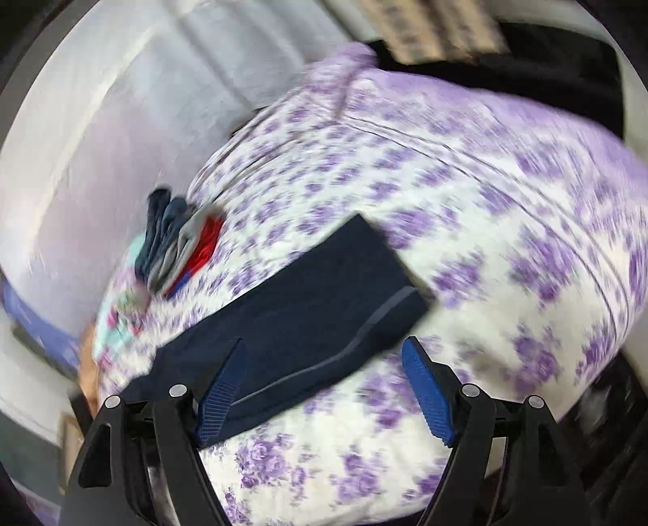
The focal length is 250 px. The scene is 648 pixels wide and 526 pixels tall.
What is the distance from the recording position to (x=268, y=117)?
2.108 ft

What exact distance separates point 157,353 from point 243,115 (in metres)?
0.723

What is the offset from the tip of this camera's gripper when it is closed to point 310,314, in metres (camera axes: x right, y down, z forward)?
(-0.017, 0.007, 0.141)

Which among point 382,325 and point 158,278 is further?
point 158,278

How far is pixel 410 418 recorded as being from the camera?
0.160 metres

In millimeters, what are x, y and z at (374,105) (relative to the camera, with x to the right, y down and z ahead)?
(133, -456, 549)

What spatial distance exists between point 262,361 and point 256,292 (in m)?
0.106

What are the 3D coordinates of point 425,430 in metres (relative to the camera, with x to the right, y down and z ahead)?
(0.074, 0.115, 0.148)

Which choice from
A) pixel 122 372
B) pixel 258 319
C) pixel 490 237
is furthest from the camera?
pixel 122 372

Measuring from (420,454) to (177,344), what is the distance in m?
0.415

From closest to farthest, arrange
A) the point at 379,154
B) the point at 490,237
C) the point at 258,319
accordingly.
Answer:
the point at 490,237 → the point at 258,319 → the point at 379,154

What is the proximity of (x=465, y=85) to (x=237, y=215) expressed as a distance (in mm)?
630

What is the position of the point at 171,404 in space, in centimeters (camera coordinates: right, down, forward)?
(-5.3, 4.5, 6.6)

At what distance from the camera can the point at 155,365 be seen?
0.407 m

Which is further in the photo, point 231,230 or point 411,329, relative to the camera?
point 231,230

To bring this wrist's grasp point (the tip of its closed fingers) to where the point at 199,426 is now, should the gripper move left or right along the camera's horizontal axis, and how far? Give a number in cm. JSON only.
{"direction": "left", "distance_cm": 4.2}

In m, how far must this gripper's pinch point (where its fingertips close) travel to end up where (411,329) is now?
0.102

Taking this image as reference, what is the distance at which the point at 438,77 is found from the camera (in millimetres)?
425

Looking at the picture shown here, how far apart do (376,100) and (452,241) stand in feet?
1.824

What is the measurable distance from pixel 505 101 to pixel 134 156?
1.060 metres

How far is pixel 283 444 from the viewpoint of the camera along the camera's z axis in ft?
0.657

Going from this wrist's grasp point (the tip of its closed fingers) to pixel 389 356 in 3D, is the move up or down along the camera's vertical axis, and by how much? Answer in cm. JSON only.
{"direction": "down", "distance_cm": 3.2}

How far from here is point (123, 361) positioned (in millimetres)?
550

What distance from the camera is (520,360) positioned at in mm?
132

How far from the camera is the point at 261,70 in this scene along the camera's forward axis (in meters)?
0.574

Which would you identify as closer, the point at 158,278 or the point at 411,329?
the point at 411,329

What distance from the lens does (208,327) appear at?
13.79 inches
